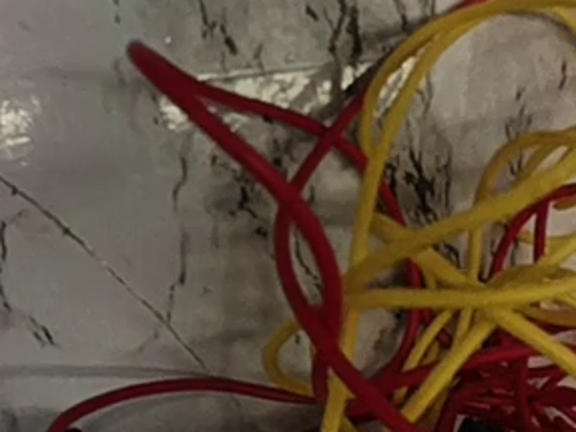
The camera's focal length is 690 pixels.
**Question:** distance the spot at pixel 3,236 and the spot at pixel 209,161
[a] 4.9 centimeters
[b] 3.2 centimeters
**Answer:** [b]

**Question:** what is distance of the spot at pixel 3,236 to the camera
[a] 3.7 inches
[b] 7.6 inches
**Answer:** [a]

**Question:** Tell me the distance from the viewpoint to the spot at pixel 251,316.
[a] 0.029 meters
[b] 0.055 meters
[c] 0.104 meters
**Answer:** [c]

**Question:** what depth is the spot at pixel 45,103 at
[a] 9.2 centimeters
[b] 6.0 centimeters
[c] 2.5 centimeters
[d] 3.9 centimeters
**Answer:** [a]

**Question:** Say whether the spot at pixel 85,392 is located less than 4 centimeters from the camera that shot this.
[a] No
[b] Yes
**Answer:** [a]

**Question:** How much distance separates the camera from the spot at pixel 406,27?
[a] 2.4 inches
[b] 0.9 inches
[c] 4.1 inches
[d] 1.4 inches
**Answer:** [c]

